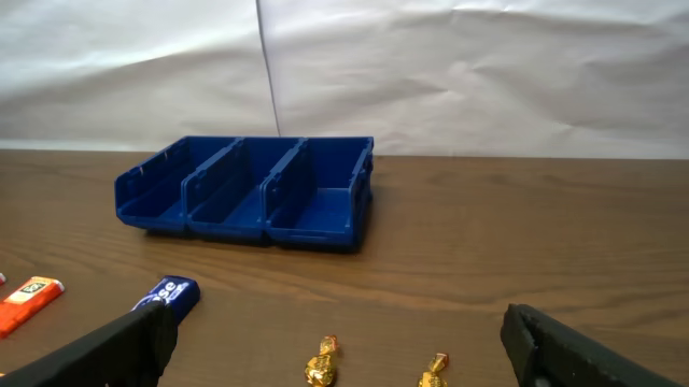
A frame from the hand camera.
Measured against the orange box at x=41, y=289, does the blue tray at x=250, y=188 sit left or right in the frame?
Right
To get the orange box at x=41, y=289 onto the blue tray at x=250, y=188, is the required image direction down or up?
Up
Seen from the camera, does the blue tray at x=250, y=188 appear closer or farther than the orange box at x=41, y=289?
Farther
